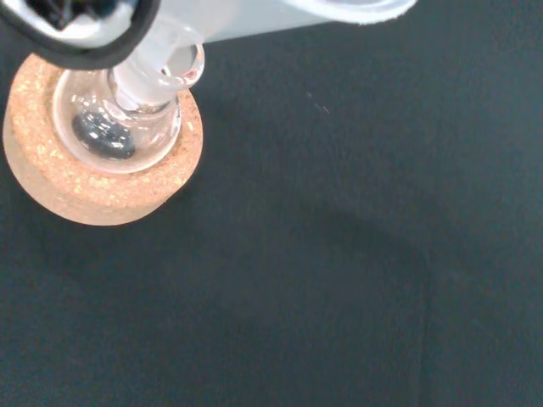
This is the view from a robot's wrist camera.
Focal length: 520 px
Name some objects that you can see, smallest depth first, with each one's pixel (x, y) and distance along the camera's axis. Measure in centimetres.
- cork ring stand: [76, 192], 19.6 cm
- round-bottom glass flask: [125, 118], 19.7 cm

